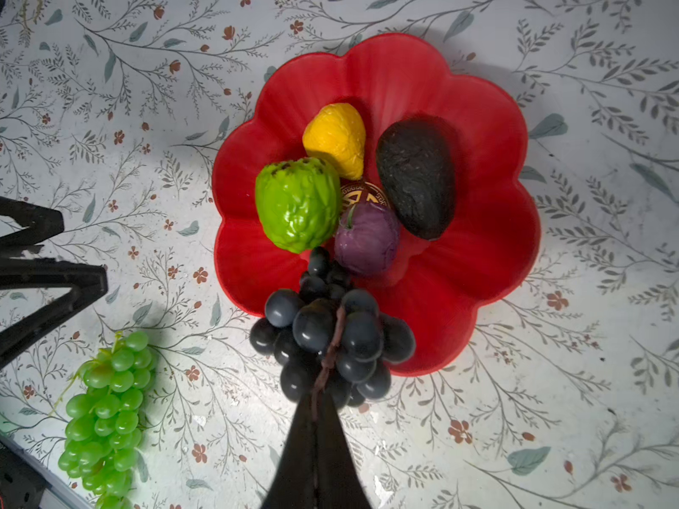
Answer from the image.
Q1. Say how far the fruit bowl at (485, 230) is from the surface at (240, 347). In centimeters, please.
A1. 24.3 centimetres

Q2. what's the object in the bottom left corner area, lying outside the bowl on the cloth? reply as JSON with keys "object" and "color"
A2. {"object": "bunch of grapes", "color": "green"}

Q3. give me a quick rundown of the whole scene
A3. A red scalloped bowl on a white floral-patterned surface holds a yellow fruit, a bumpy green one, a purple round one and a dark avocado-like one. A bunch of dark grapes is at the bowl's near edge, right by the gripper tip at the bottom of the frame. A bunch of green grapes lies outside the bowl at lower left, with some black claw-like parts poking in from the left edge.

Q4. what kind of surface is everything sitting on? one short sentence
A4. A white surface printed with a pattern of leafy vines and small reddish-brown flowers.

